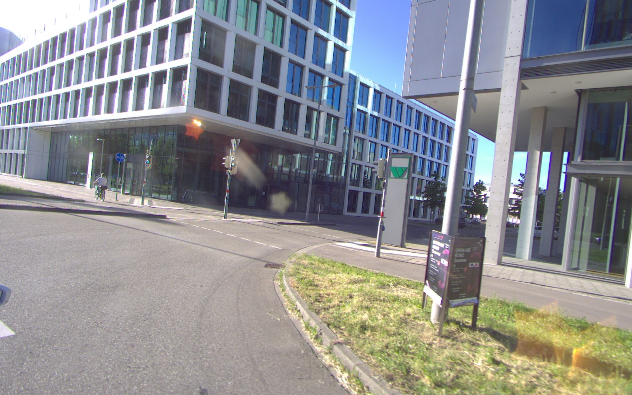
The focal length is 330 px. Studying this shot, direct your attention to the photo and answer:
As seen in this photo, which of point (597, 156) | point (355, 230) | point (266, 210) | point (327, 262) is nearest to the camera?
point (327, 262)

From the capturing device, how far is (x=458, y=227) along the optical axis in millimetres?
4254

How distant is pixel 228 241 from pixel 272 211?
23673 millimetres

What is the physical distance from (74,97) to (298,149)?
82.3 feet

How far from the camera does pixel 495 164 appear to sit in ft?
40.7

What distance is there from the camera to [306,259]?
8.69 m

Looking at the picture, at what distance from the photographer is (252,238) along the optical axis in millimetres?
11875

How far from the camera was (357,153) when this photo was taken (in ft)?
144

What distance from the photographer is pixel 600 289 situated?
9.29 metres

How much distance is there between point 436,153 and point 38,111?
58.4 meters

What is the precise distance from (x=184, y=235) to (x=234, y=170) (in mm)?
7263

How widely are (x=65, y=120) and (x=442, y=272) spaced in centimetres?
4445

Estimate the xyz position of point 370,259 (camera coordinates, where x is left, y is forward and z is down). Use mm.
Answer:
(-1713, 10258, 1898)

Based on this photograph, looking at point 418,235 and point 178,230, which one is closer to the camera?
point 178,230

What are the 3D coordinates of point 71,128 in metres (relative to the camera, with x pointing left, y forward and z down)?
(28.02, 37.87, -7.58)

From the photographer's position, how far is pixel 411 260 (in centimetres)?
1102

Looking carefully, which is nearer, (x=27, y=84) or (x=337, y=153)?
(x=337, y=153)

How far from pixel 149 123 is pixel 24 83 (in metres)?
33.5

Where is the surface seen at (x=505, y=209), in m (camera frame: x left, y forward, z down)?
(-7.14, 12.28, 0.42)

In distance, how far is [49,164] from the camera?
148 feet

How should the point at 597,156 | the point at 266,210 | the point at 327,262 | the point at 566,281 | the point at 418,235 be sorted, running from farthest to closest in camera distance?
the point at 266,210 → the point at 418,235 → the point at 597,156 → the point at 566,281 → the point at 327,262

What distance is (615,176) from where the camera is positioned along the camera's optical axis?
39.2 feet
